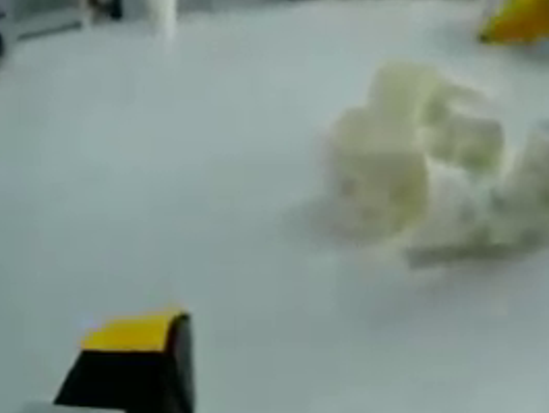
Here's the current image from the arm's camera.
Of pixel (508, 256) and pixel (398, 102), the more remote from the camera is pixel (398, 102).
Measured from the camera, pixel (394, 237) is 34.4 cm away.
The camera is separated from pixel (351, 225) by 36.2 cm.
From where the picture was taken, pixel (539, 399) is about 21.1 cm away.
The depth of pixel (434, 347) is 25.7 cm.
The vector from pixel (434, 347) to pixel (539, 399) has a length of 7.4 cm.
Pixel (539, 96) and pixel (351, 225) sit about 42.9 cm from each other.
